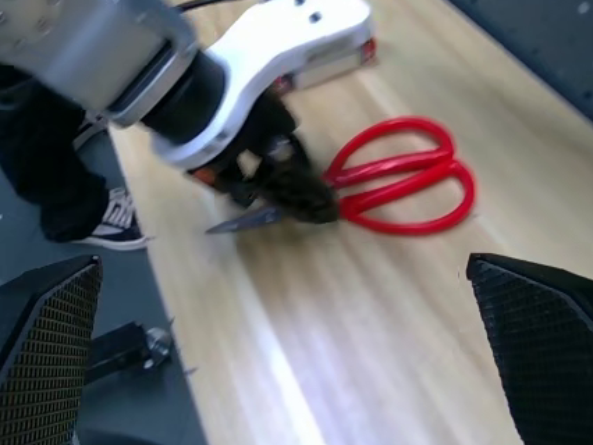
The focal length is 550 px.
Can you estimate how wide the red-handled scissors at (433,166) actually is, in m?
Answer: approx. 0.076 m
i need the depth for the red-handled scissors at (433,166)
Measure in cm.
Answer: approx. 33.4 cm
